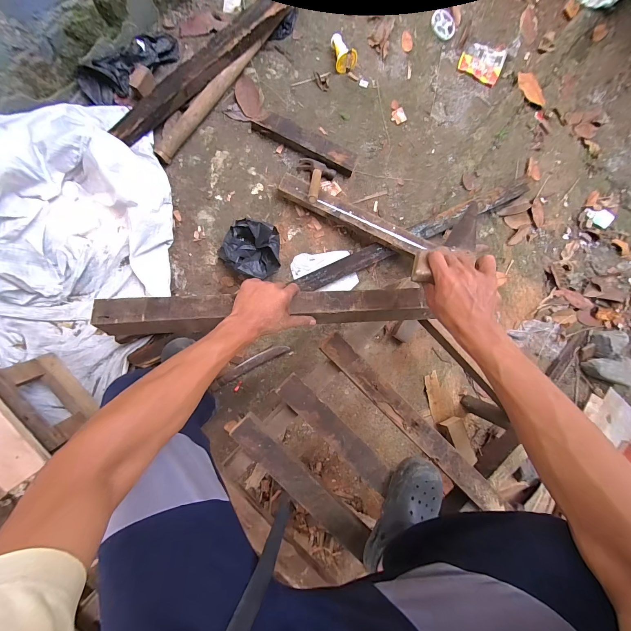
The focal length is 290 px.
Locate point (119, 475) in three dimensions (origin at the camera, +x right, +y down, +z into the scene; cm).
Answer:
(-17.6, 14.3, 25.8)

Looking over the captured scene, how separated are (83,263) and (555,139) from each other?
1.61 meters

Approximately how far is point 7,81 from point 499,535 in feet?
4.58

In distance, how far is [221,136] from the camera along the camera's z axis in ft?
3.05

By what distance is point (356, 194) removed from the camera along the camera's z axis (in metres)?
0.97

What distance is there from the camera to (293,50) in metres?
0.94

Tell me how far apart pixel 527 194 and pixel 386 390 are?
89.7 cm

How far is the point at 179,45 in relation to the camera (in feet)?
2.99

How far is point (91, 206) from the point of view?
813mm

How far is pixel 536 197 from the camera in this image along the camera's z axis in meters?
1.02

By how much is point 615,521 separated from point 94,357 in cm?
111.0

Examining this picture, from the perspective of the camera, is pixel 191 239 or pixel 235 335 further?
pixel 191 239

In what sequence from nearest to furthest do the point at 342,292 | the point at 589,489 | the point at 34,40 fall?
the point at 589,489 < the point at 342,292 < the point at 34,40

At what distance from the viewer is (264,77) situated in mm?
941

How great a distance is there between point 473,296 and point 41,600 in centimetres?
46.7

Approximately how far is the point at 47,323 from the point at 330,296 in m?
0.89

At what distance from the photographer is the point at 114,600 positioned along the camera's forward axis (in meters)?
0.33

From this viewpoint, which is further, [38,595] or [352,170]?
[352,170]

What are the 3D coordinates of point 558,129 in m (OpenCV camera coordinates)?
(0.867, -0.663, 1.027)

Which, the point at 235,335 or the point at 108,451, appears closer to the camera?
the point at 108,451

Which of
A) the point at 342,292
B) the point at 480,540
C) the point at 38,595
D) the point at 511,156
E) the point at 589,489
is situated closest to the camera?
the point at 38,595

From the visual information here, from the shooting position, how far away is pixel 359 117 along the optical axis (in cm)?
97.9

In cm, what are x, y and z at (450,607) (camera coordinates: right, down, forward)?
(14.1, 30.4, 29.9)
